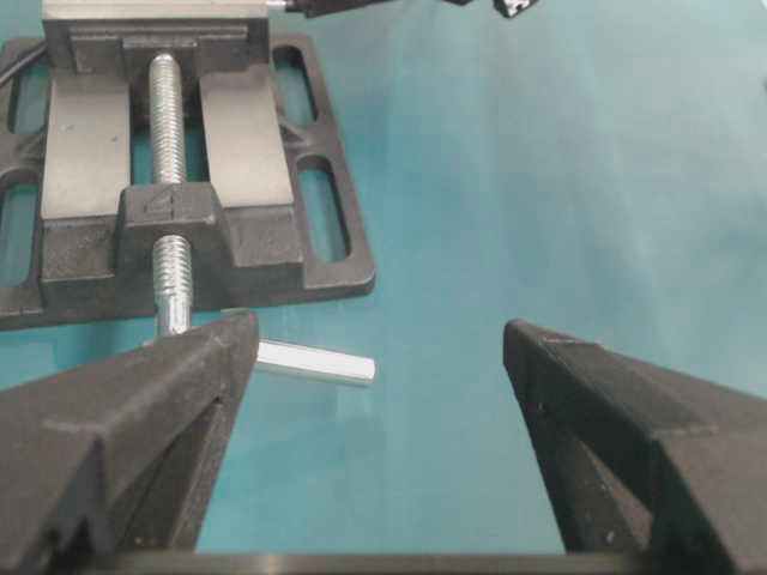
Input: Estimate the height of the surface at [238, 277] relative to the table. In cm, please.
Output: 2.1 centimeters
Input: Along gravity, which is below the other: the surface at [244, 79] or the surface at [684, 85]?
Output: the surface at [684, 85]
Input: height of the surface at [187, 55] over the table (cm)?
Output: 4.0 centimeters
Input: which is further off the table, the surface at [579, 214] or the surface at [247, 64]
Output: the surface at [247, 64]
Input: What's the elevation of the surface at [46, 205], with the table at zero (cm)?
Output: 3.1 centimeters
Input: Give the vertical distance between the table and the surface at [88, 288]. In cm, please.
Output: 2.3 centimeters
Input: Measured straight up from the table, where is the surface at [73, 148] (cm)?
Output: 2.9 centimeters
